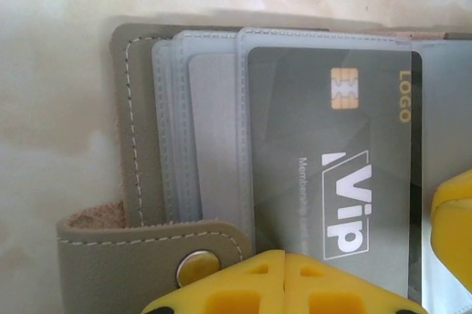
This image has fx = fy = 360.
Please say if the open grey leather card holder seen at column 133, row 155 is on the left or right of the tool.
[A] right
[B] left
[B] left
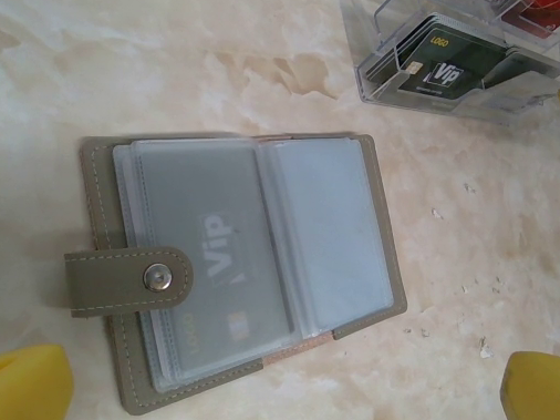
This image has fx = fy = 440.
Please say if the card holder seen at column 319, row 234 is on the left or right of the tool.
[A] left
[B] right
[B] right
